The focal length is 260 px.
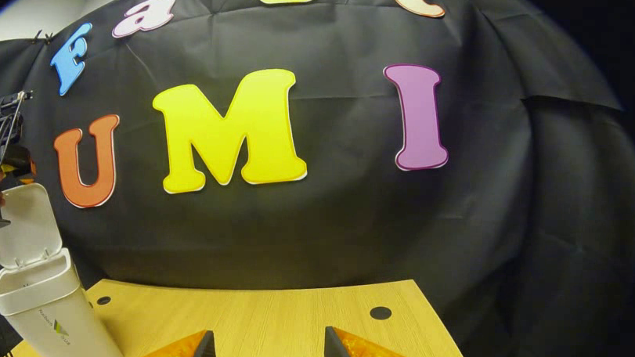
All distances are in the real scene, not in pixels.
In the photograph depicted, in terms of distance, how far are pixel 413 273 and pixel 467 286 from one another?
8.87 inches

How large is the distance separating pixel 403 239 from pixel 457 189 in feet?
0.69

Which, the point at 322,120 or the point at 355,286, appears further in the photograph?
the point at 355,286

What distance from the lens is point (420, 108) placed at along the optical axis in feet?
1.80

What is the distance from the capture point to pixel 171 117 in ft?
1.74

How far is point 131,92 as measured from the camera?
20.11 inches

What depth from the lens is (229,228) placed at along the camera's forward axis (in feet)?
1.88

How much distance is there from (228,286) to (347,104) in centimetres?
62.9

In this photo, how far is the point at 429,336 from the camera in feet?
1.34

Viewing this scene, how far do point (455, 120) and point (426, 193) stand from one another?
0.23 metres

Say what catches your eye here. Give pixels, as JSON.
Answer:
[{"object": "bin", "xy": [54, 319]}]

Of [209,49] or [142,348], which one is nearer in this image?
[142,348]

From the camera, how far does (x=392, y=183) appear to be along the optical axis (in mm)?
578

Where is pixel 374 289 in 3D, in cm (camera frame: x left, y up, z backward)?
(-17.5, -34.3, -63.2)

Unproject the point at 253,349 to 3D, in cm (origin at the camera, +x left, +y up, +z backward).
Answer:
(11.9, -40.1, -39.2)

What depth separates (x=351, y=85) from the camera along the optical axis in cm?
54.8

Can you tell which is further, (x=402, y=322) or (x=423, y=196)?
(x=423, y=196)

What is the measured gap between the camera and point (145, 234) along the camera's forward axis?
553 millimetres
